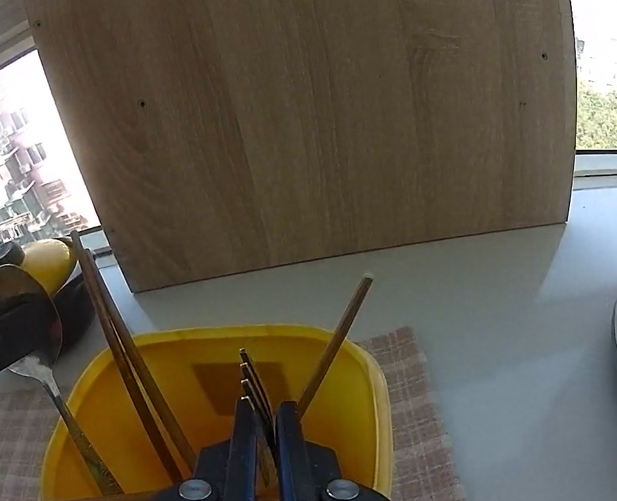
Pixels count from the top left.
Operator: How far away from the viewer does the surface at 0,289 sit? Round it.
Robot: Roughly 13 cm.
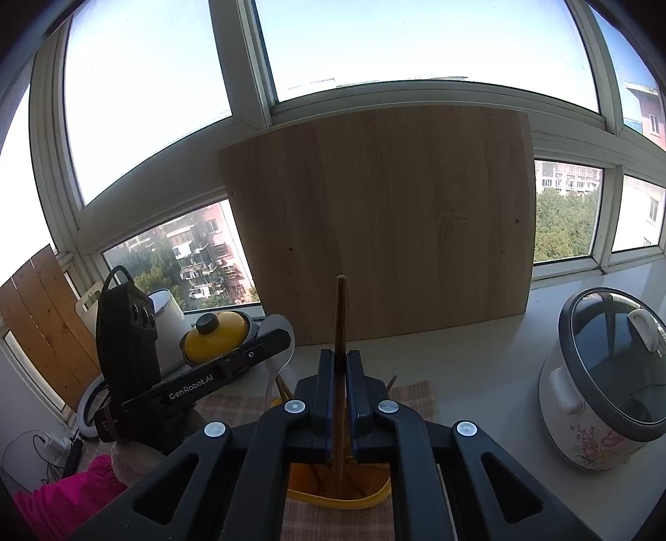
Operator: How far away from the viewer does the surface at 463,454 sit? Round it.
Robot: Roughly 6 cm.
